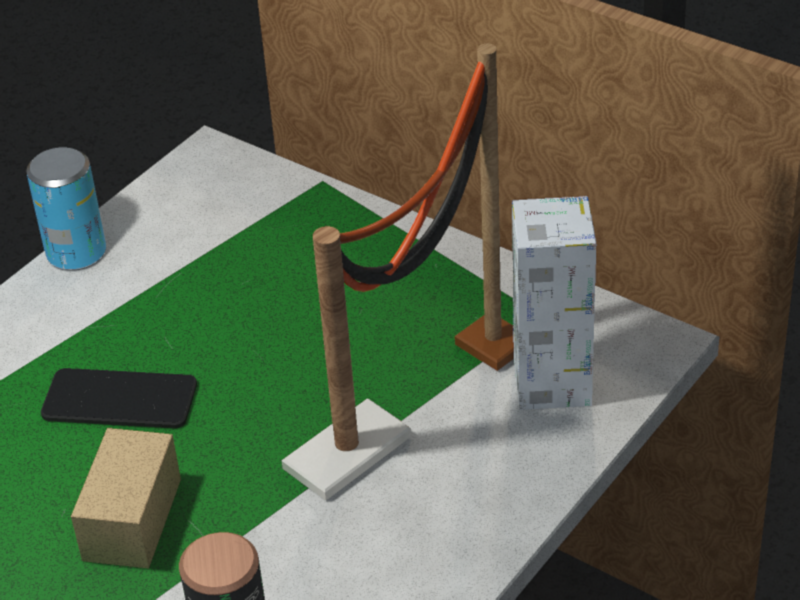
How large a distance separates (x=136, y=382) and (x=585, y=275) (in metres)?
0.473

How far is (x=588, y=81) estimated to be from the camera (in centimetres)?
196.0

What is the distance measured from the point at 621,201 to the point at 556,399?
32.6cm

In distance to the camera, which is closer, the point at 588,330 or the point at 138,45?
the point at 588,330

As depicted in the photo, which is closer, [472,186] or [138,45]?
[472,186]

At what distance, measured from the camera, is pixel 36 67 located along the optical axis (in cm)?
341.7

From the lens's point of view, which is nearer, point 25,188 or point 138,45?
point 25,188

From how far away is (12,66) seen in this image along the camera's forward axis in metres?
3.423

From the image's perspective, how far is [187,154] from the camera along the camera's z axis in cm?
214.6

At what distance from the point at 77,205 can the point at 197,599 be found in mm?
578

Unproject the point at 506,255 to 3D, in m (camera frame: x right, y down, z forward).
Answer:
(0.114, -0.048, 1.983)

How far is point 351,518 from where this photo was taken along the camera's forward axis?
5.618 feet

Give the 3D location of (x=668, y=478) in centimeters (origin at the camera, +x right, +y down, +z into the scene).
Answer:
(32.9, 21.8, 226.2)

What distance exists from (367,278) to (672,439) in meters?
0.688

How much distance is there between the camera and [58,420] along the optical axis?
182.3 centimetres

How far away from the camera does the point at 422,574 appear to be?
165.8 cm

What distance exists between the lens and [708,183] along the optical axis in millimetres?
1941
